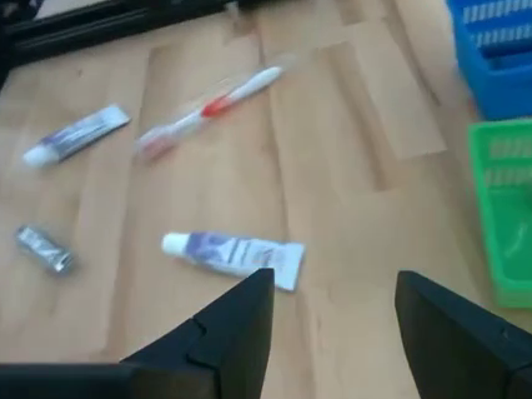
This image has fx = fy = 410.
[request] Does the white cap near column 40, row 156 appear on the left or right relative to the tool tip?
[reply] Left.
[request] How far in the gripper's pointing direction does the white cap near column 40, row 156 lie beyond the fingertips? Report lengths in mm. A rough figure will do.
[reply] 283 millimeters.
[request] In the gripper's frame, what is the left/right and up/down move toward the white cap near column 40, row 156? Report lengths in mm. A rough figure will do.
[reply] Left by 264 millimeters; down by 28 millimeters.
